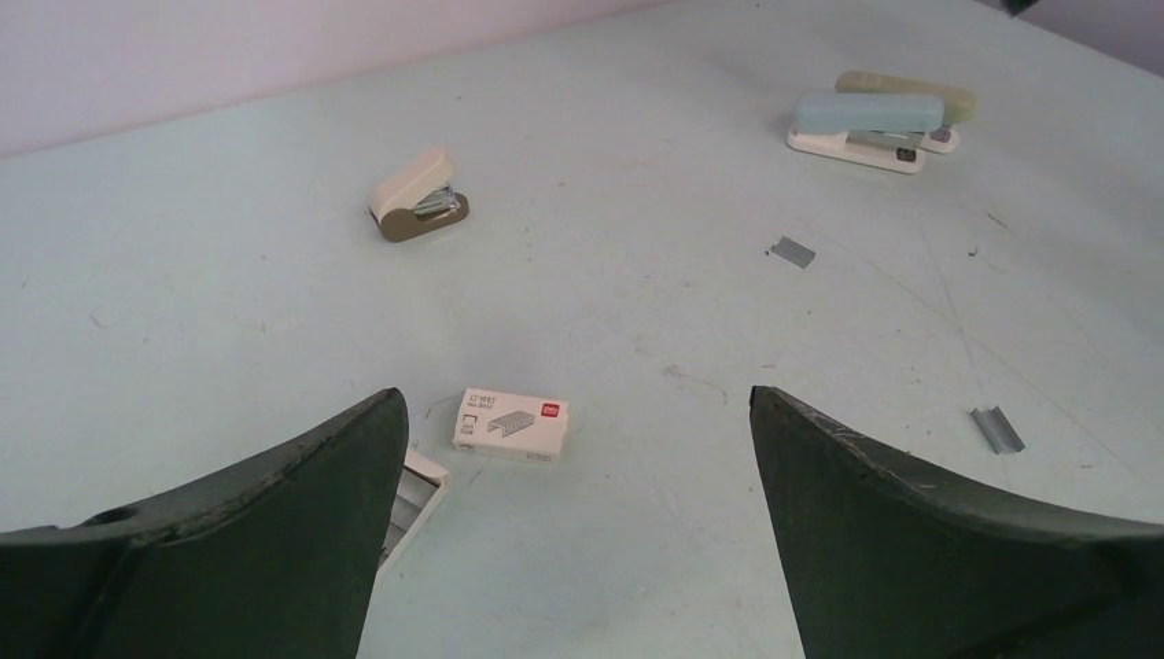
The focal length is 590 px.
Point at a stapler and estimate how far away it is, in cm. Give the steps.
Pixel: (866, 129)
Edges: (793, 125), (924, 134)
Span in the image = √((924 − 793)² + (134 − 125)²) = 131 px
Actual span ≈ 9.5 cm
Distance = focal length × actual span ÷ span in the image = 590 × 9.5 ÷ 131 = 42.8 cm
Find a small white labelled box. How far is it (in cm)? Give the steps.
Pixel: (511, 426)
Edges: (457, 419), (564, 434)
Span in the image = √((564 − 457)² + (434 − 419)²) = 108 px
Actual span ≈ 5.5 cm
Distance = focal length × actual span ÷ span in the image = 590 × 5.5 ÷ 108 = 30.0 cm
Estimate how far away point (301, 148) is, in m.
0.482
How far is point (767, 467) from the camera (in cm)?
13.6
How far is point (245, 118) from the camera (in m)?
0.511
